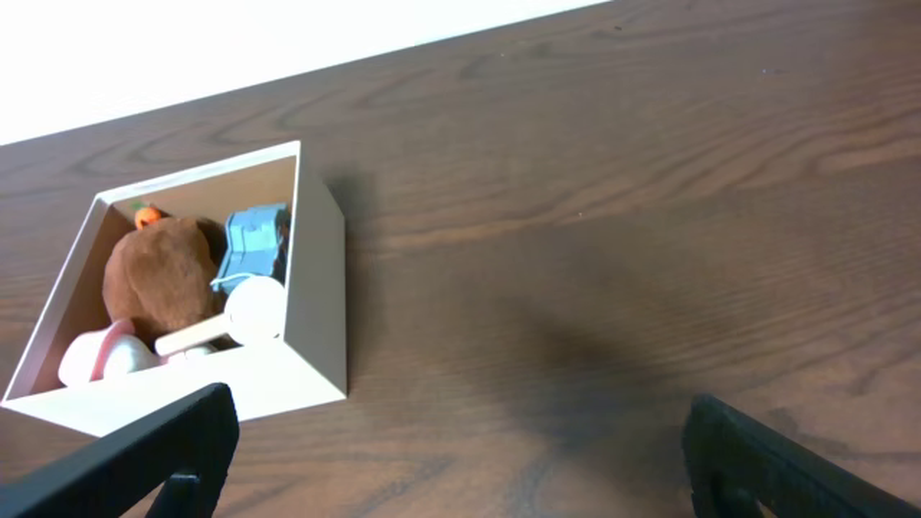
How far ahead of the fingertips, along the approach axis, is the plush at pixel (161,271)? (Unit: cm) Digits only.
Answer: 24.0
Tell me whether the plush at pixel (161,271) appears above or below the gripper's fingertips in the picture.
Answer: above
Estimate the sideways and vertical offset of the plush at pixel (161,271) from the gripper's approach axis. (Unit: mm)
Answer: left: 224, down: 84
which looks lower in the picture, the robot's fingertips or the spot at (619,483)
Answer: the spot at (619,483)
